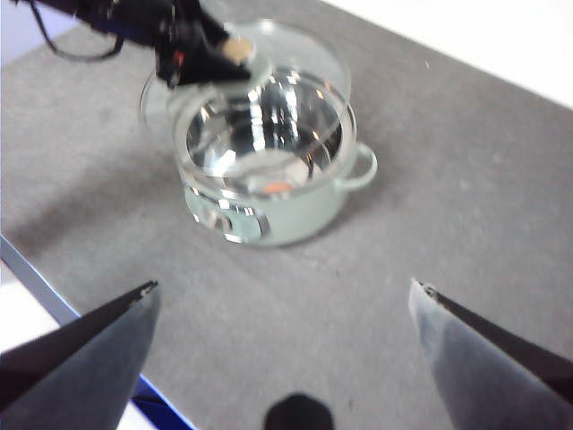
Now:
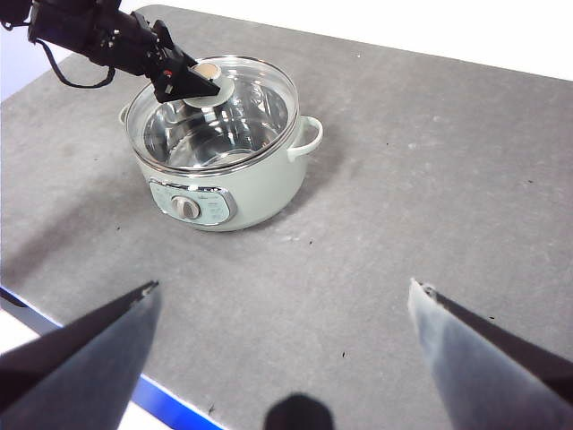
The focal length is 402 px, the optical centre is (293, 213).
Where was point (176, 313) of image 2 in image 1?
[189, 323]
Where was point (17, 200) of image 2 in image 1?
[46, 160]
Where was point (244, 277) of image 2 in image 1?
[263, 297]
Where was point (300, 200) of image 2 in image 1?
[334, 222]
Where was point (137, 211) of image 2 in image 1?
[165, 200]
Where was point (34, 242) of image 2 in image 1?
[58, 212]
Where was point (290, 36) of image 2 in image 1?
[356, 25]
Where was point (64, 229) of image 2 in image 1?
[89, 204]
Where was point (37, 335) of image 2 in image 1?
[48, 314]
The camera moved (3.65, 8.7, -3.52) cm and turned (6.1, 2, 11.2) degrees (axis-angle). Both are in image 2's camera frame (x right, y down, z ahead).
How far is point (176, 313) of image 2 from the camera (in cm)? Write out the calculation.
Same point in image 1: (189, 323)
Lens distortion: small
Without the rotation = (189, 323) rotated by (-6.1, -2, -11.2) degrees = (198, 392)
Disparity in y = 392 - 313 = 79 px
Pixels from centre = 392 - 213 = 179 px
Depth = (focal length × move down - pixels from centre × move ahead) / disparity = (402 × 8.7 - 179 × (-3.52)) / 79 = (3497.4 - (-630.08)) / 79 = 4127.48 / 79 = 52.2 cm
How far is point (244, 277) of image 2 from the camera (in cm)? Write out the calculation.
Same point in image 1: (263, 297)
Lens distortion: small
Without the rotation = (263, 297) rotated by (-6.1, -2, -11.2) degrees = (270, 349)
Disparity in y = 349 - 277 = 72 px
Pixels from centre = 349 - 213 = 136 px
Depth = (focal length × move down - pixels from centre × move ahead) / disparity = (402 × 8.7 - 136 × (-3.52)) / 72 = (3497.4 - (-478.72)) / 72 = 3976.12 / 72 = 55.2 cm
